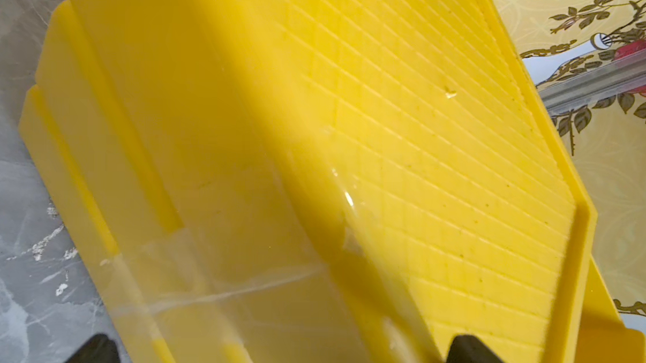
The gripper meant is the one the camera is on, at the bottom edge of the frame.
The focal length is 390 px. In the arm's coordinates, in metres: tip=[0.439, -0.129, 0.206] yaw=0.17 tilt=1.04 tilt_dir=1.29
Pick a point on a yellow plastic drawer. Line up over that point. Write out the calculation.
Yellow plastic drawer: pixel (286, 125)
Spot straight below the gripper: (84, 337)
Gap right in the picture ~ -0.013 m, ignoring height (the point only appears right of the landing spot because of the viewpoint)
Gap up in the picture ~ 0.046 m
Picture right, in the arm's axes = (cos(yaw), sin(yaw)) = (cos(0.17), sin(0.17)) = (0.986, 0.169)
Picture up, in the arm's axes = (-sin(yaw), cos(yaw)) = (-0.169, 0.986)
Move = gap right * picture right + gap up * picture up = -0.013 * (0.986, 0.169) + 0.046 * (-0.169, 0.986) = (-0.021, 0.043) m
New position = tip + move = (0.439, -0.129) + (-0.021, 0.043) = (0.418, -0.086) m
Distance to move = sqrt((-0.021)**2 + 0.043**2) = 0.048 m
Lined up to begin with (within 0.02 m)? 0.048 >= 0.02, so no
